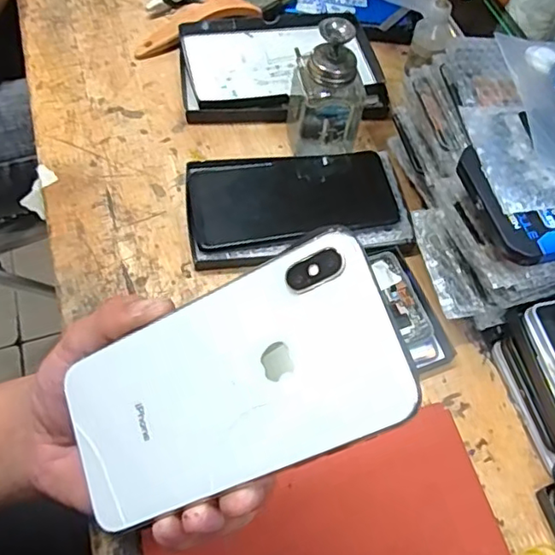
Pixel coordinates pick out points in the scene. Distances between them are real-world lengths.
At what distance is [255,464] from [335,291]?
68 millimetres

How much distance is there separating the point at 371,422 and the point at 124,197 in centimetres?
33.5

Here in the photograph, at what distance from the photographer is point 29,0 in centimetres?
58.0

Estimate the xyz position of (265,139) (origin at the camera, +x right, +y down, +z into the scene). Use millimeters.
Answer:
(-10, -126, 520)

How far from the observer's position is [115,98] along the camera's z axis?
52.7 centimetres

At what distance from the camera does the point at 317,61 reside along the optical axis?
43.9cm

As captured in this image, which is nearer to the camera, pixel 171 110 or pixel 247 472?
pixel 247 472

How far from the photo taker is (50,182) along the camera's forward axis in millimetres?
480

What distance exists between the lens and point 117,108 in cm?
52.1

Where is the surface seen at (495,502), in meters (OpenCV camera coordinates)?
(0.140, 0.143, 0.371)

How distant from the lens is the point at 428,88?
42.1cm

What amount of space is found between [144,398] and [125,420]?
13 millimetres

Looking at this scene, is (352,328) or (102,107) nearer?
(352,328)

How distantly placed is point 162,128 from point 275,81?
0.12m

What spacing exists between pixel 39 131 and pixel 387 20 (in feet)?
1.17

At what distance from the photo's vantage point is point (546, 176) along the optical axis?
33.8 centimetres

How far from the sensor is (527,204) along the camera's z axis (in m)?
0.33

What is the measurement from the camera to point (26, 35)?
55.9 cm

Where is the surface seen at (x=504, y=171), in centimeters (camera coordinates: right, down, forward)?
(14.0, -6.6, 34.0)

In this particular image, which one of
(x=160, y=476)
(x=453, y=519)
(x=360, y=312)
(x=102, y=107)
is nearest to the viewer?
(x=360, y=312)

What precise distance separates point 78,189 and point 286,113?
189 millimetres

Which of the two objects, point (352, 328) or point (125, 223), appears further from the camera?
point (125, 223)

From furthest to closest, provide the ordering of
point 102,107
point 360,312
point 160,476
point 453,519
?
point 102,107, point 453,519, point 160,476, point 360,312
